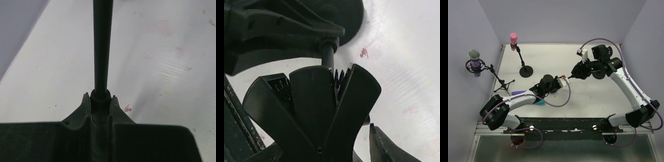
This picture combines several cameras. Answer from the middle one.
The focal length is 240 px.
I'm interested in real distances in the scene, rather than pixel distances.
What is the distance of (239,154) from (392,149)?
40.8 cm

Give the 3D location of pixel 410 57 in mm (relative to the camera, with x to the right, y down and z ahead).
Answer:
(124, -37, 380)

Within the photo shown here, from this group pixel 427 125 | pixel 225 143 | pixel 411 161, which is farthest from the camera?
pixel 225 143

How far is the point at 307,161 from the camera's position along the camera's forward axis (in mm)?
103

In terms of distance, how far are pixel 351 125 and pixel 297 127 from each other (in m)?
0.023

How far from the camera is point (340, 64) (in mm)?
405

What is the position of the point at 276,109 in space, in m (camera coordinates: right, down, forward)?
(-0.023, 0.012, 0.103)

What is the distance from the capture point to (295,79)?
108 millimetres

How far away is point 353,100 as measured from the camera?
0.347 feet

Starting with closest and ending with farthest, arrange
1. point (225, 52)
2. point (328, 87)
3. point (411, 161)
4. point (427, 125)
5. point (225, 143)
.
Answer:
1. point (411, 161)
2. point (328, 87)
3. point (225, 52)
4. point (427, 125)
5. point (225, 143)

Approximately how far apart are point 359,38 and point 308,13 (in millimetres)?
158

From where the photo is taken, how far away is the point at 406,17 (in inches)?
15.15

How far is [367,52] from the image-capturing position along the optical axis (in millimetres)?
397

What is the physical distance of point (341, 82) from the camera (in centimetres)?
11.3

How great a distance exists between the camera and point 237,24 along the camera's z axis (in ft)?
0.565

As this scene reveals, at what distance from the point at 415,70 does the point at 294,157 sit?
315 mm

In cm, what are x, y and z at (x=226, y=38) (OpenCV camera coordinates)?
(-7.4, -3.0, 17.7)

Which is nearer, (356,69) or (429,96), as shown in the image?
(356,69)

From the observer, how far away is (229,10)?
0.553ft

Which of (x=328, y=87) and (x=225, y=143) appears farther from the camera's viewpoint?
(x=225, y=143)

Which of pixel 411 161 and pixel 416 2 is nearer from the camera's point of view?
pixel 411 161

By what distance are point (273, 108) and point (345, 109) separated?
0.100 ft

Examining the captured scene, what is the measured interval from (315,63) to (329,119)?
31.5cm
